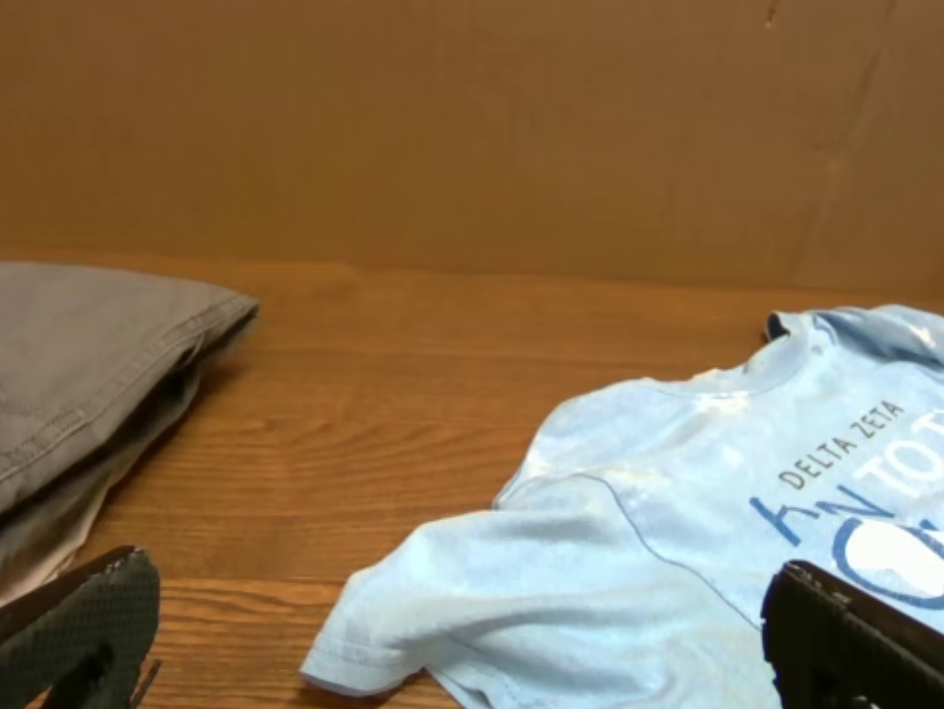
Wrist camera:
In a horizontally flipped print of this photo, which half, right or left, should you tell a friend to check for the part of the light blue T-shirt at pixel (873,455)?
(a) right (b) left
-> (b)
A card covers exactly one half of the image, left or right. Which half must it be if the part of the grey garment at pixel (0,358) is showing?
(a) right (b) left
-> (a)
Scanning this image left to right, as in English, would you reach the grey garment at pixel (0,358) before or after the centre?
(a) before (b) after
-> (a)
